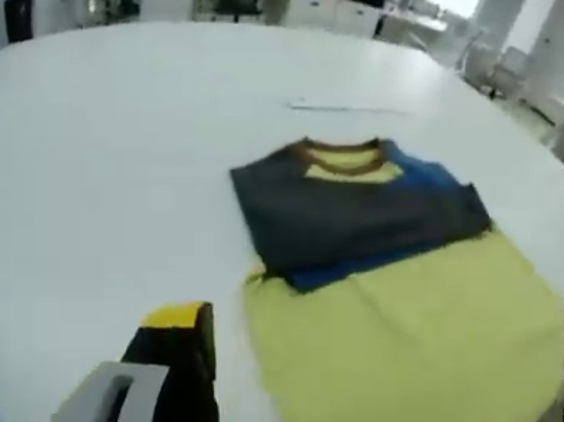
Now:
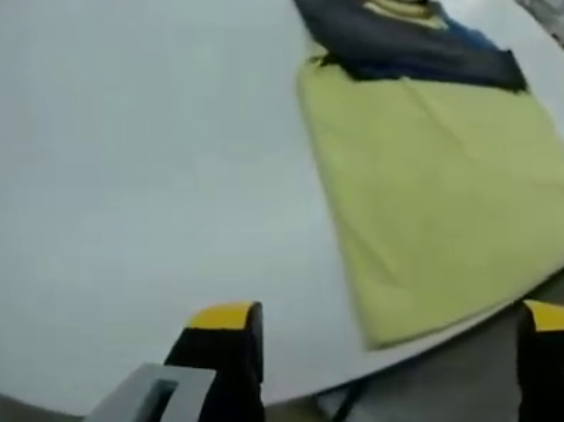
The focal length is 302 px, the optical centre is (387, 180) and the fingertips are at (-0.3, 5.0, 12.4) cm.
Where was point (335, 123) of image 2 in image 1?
[278, 360]
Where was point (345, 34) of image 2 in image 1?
[286, 233]
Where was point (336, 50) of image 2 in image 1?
[276, 261]
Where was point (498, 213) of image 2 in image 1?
[459, 402]
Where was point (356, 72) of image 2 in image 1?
[299, 284]
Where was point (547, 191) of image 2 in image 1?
[516, 352]
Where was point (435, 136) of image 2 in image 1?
[388, 341]
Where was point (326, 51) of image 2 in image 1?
[265, 267]
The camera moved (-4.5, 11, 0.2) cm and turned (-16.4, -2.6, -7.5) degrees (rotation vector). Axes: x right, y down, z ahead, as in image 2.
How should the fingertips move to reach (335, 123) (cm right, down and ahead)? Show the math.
In image 1: (278, 360)
Lens distortion: too large to triangulate
Depth by eye ≈ 23.0 cm
Right of the camera ≈ -4.1 cm
Down from the camera ≈ -4.4 cm
From the fingertips = (right, down, depth) - fingertips = (-4.1, -4.4, 23.0) - (-0.3, 5.0, 12.4) = (-3.8, -9.4, 10.6) cm
Between the fingers? no
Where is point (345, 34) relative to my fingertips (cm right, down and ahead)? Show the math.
In image 1: (286, 233)
Lens distortion: too large to triangulate
Depth by eye ≈ 29.3 cm
Right of the camera ≈ -4.6 cm
Down from the camera ≈ -15.5 cm
From the fingertips = (right, down, depth) - fingertips = (-4.6, -15.5, 29.3) - (-0.3, 5.0, 12.4) = (-4.3, -20.5, 16.9) cm
Between the fingers? no
